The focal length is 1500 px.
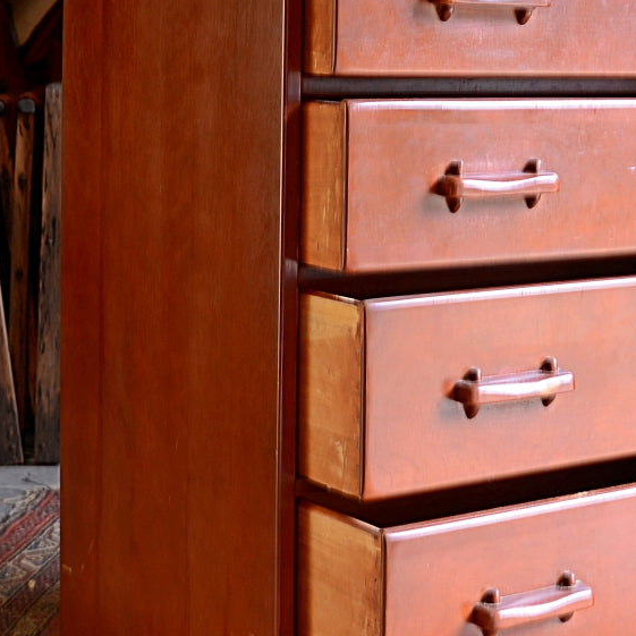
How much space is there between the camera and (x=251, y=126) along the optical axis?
4.92 ft

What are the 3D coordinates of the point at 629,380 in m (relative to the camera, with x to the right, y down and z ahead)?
(0.34, 0.07, 1.62)

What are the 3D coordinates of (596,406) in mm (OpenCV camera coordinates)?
(300, 95, 1608)

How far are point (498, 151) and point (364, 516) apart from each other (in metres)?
0.40

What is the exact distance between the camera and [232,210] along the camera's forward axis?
1.54 meters

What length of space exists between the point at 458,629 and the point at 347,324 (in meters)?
0.34

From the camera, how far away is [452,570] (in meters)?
1.51

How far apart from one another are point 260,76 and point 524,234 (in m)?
0.32

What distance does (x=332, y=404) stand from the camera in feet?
4.86

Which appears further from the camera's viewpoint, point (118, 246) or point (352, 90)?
point (118, 246)

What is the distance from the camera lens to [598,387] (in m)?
1.60

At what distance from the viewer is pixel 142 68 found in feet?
5.56

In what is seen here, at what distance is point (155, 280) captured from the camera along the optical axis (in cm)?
169

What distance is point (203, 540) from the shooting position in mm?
1651

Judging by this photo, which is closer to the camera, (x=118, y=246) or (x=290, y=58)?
(x=290, y=58)

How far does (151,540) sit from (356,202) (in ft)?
1.74

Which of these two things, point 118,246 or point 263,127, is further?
point 118,246

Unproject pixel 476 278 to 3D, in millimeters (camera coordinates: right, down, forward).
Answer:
(173, -43, 1630)

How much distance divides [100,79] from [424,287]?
474mm

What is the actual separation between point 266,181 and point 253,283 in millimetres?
107

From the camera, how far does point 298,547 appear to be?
1.55 m
